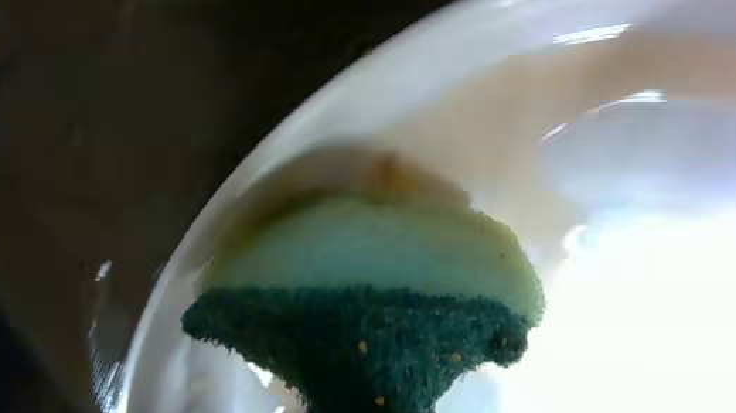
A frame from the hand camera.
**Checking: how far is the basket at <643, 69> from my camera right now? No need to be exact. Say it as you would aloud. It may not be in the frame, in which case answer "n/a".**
n/a

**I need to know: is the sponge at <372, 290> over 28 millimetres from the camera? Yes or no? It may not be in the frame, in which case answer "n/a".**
yes

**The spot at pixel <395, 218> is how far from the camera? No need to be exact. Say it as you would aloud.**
seventy-eight millimetres

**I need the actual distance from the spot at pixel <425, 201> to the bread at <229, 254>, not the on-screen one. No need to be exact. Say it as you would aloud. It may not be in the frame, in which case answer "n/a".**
n/a

